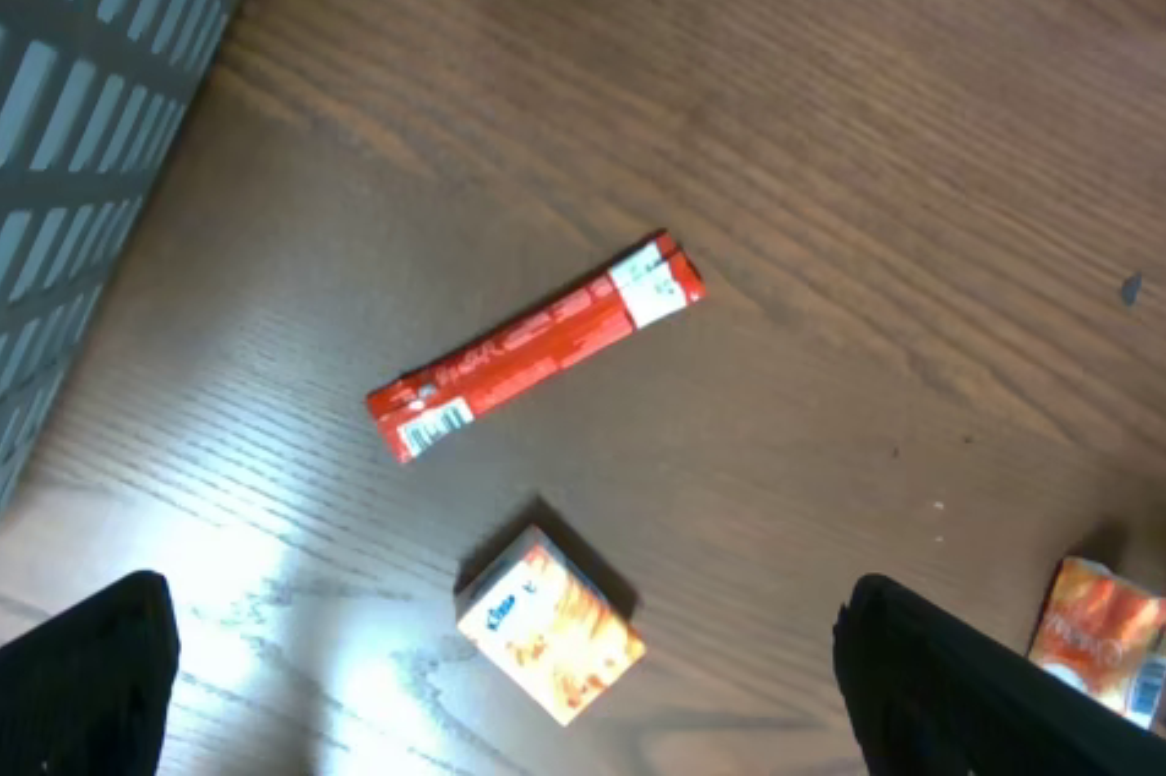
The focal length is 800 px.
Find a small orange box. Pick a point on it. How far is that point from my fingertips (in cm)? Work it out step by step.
Where the fingertips would meet: at (492, 617), depth ≈ 9.5 cm
Small orange box: at (540, 620), depth ≈ 35.6 cm
Forward = object depth - fingertip depth = 35.6 - 9.5 = 26.1 cm
Right of the fingertips ≈ 1.9 cm
Down from the fingertips ≈ 9.4 cm
Distance = sqrt(forward^2 + right^2 + down^2) = sqrt(26.1^2 + 1.9^2 + 9.4^2) = 27.8 cm
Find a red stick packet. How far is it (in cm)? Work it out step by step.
Position in the image: (650, 285)
Edge pixels: (380, 432), (686, 262)
Span in pixels = sqrt((686 - 380)^2 + (432 - 262)^2) = 350 px
Real span ≈ 15.7 cm
Distance = focal length * real span / span in pixels = 800 * 15.7 / 350 = 35.9 cm
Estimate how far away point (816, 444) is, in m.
0.386
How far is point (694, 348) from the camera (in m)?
0.373
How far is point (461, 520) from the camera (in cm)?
37.4
